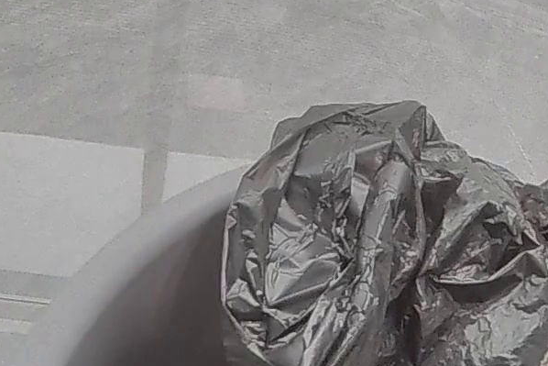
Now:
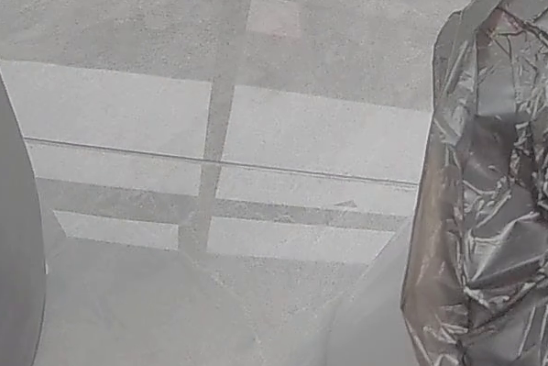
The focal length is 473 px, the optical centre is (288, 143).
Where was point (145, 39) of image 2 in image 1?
[11, 171]
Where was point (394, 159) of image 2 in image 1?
hidden
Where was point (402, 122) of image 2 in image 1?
hidden
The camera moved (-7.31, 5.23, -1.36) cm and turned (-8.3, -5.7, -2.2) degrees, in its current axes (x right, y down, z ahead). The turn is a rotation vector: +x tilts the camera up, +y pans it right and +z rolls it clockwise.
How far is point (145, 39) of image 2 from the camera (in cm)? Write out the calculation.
In image 1: (11, 171)
Lens distortion: too large to triangulate
Depth by eye: about 41.0 cm
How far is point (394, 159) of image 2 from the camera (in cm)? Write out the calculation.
In image 1: hidden, so can't triangulate
Depth by eye: about 39.8 cm
